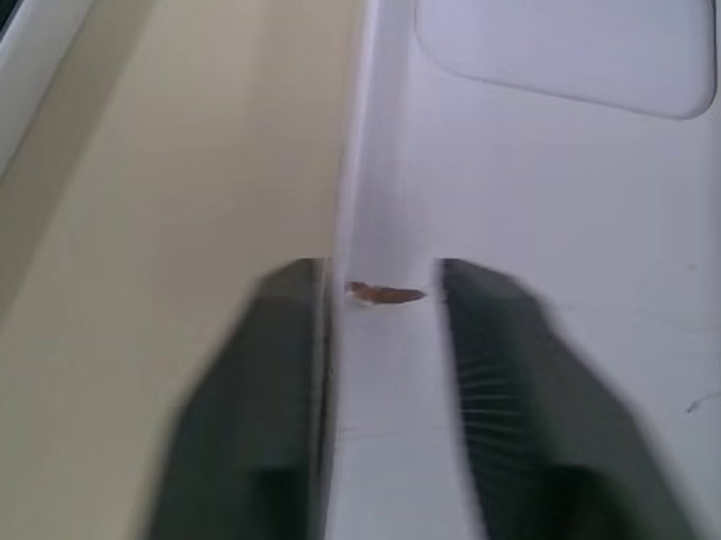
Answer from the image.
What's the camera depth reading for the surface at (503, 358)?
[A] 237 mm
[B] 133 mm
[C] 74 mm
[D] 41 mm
C

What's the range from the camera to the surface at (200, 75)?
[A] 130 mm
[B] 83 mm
A

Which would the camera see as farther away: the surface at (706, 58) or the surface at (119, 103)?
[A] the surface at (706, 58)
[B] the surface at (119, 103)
A

